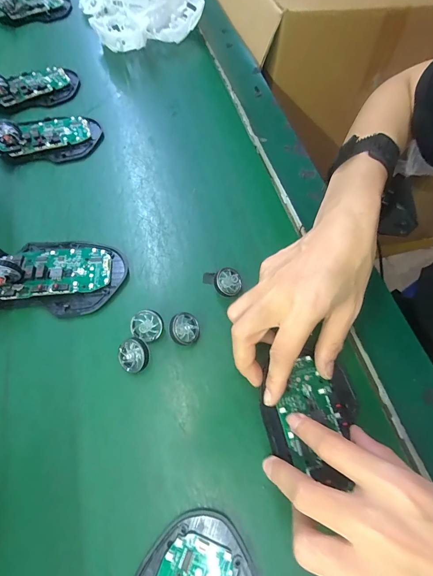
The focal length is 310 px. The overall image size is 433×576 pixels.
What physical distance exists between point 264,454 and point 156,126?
387mm

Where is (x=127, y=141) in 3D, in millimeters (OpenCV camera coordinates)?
(-109, -182, 376)

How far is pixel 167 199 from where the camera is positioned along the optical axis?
13.09 inches

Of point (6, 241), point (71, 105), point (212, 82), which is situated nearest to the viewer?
point (6, 241)

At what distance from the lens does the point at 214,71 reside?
46.2 cm

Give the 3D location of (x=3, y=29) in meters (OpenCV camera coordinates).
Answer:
(-0.351, -0.428, 0.502)

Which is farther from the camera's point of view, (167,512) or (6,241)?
(6,241)

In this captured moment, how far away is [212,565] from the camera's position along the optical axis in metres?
0.192

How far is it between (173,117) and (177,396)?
0.351m

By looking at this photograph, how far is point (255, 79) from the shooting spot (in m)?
0.433

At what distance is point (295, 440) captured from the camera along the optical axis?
22.1cm

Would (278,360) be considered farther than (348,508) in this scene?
Yes

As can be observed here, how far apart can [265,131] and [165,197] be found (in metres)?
0.158

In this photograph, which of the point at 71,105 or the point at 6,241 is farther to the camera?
the point at 71,105

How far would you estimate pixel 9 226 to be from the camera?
32.1cm

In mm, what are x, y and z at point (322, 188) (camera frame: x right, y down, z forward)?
(117, -111, 333)

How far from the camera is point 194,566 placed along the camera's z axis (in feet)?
0.627

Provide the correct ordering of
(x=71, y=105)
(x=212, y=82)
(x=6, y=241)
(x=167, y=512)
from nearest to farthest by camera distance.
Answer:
(x=167, y=512), (x=6, y=241), (x=71, y=105), (x=212, y=82)

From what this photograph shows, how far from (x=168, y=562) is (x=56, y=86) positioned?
0.524m

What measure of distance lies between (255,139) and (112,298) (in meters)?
0.265

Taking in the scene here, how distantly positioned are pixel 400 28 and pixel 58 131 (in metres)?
0.586

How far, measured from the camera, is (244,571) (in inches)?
7.68

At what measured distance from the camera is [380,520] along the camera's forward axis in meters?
0.151
